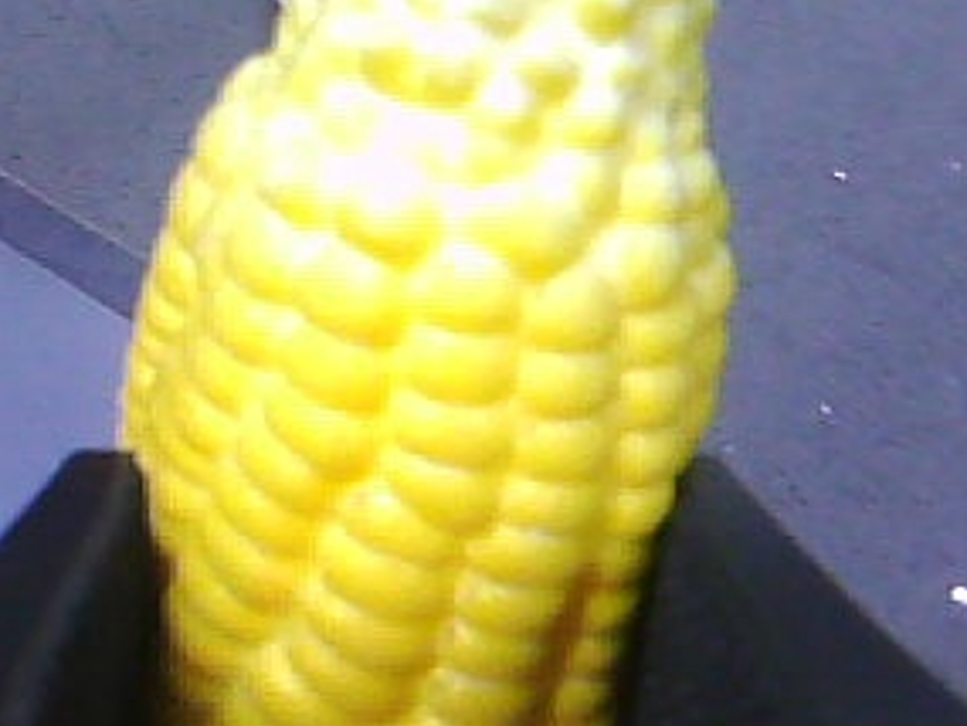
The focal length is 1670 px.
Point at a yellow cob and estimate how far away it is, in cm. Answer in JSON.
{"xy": [425, 354], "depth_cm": 9.7}
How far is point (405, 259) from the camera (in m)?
0.10
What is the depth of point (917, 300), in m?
0.73
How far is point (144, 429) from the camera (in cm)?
11.7
